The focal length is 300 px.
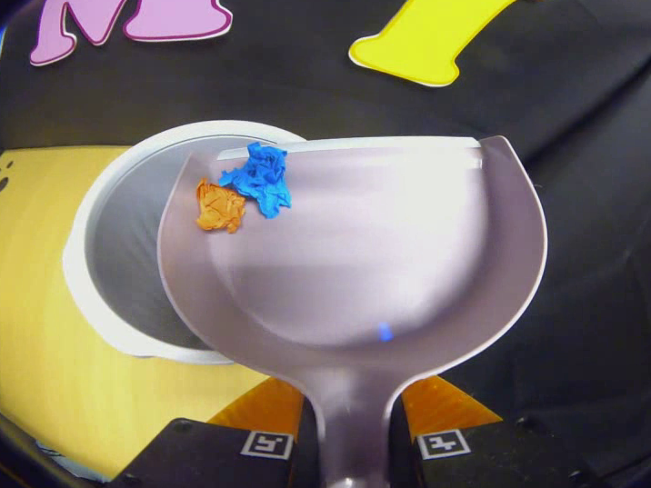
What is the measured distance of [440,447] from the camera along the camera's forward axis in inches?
2.33

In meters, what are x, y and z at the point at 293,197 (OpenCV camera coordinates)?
(-0.020, -0.032, 0.175)

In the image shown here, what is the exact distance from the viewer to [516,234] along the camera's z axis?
132 mm

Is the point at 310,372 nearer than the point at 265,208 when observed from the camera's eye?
Yes

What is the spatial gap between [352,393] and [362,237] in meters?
0.095

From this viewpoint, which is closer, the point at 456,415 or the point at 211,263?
the point at 456,415

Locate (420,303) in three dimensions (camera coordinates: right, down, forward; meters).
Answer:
(0.050, 0.037, 0.146)

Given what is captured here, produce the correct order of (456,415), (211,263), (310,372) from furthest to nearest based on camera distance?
(211,263) → (310,372) → (456,415)

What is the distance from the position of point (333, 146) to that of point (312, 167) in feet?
0.065

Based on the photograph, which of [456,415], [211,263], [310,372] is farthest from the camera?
[211,263]

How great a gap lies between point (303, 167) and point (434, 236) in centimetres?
9.2

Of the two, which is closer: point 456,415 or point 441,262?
point 456,415

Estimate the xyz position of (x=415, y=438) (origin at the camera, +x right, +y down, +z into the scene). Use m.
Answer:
(0.026, 0.069, 0.068)

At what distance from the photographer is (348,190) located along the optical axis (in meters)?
0.172

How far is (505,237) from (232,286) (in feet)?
0.525

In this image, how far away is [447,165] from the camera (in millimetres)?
166

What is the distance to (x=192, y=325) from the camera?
0.118 m

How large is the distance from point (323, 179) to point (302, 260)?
0.187 feet

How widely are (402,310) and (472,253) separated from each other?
0.054 meters

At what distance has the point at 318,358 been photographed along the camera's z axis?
0.130 metres

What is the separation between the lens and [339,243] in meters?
0.165

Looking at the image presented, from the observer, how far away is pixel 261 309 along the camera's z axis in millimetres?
156

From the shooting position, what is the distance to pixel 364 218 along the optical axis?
6.57 inches
